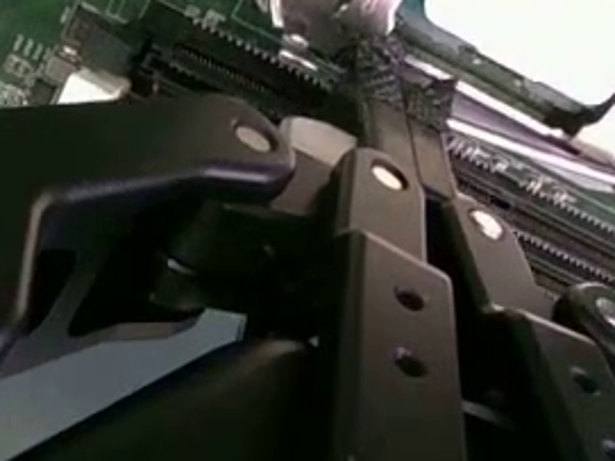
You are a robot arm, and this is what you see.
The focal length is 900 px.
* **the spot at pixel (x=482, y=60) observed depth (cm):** 15.3
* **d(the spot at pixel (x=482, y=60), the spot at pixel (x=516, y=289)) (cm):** 5.4
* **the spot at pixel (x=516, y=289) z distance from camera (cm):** 11.3
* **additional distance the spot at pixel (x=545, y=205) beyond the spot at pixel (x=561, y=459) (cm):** 9.2
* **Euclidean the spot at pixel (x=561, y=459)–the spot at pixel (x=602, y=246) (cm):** 10.5
